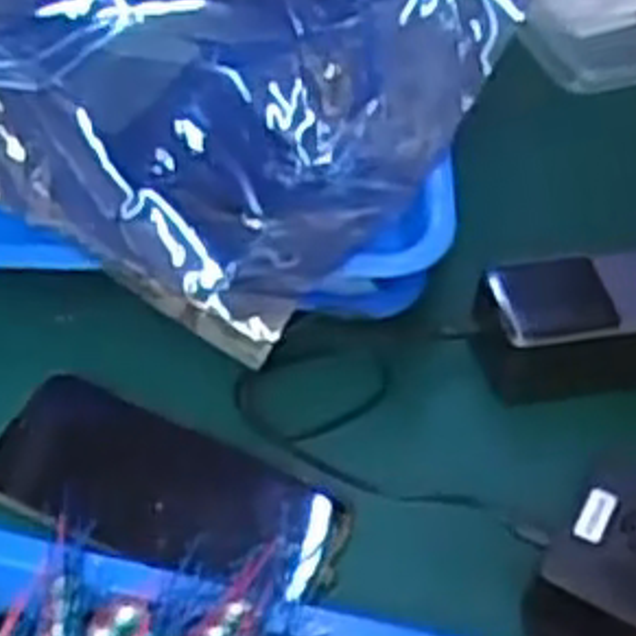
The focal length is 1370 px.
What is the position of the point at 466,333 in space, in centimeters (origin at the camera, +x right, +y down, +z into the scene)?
(7.3, 0.7, 68.9)

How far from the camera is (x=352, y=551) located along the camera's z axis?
615mm

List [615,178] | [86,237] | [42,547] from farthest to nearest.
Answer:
[615,178] → [86,237] → [42,547]

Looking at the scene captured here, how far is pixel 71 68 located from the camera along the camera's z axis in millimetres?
677

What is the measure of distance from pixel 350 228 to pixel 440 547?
15.6cm

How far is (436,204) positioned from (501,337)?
7.8 cm

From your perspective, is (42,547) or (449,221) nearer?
(42,547)

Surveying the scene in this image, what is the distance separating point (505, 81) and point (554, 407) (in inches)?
9.80

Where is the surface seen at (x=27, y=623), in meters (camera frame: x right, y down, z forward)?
(-0.114, 0.120, 0.538)

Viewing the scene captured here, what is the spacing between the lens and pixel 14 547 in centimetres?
57.6

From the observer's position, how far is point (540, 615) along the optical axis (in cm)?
59.1

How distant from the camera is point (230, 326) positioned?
613mm

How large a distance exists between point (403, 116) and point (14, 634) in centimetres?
31.0

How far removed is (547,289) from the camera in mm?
688

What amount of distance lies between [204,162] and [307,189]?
5.3cm

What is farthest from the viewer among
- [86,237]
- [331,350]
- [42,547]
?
[331,350]

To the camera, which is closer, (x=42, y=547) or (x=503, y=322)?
(x=42, y=547)

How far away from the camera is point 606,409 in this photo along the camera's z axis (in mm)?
678

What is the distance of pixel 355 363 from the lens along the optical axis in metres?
0.699

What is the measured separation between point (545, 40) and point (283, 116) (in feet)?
0.762

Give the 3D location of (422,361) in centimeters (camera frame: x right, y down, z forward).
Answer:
(5.2, 2.2, 69.8)

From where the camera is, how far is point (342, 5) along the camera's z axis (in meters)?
0.694
